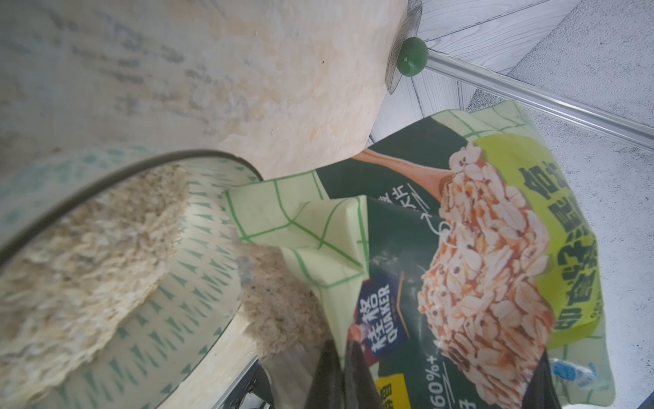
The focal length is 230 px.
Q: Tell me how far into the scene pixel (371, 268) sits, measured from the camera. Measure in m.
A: Close to 0.101 meters.
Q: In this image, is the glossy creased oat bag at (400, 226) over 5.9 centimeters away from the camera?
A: Yes.
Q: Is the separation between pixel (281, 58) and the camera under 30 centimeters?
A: Yes.
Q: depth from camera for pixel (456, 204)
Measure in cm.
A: Maybe 11.9 centimeters.
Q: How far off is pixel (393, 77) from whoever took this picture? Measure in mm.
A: The camera is 509 millimeters from pixel (393, 77).
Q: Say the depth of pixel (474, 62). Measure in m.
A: Pixel (474, 62) sits about 0.515 meters away.
